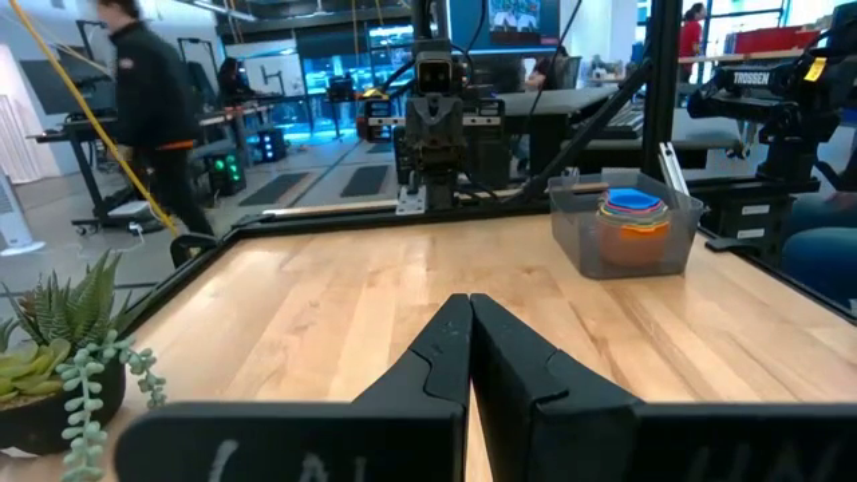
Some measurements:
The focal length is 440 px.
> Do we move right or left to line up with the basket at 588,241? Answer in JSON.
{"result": "right"}
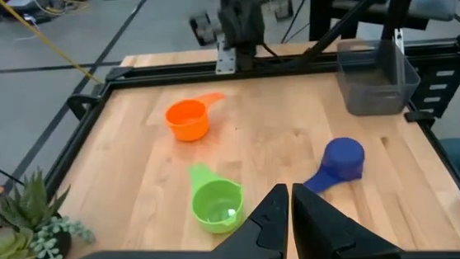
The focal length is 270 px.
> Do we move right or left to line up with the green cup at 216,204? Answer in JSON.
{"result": "left"}
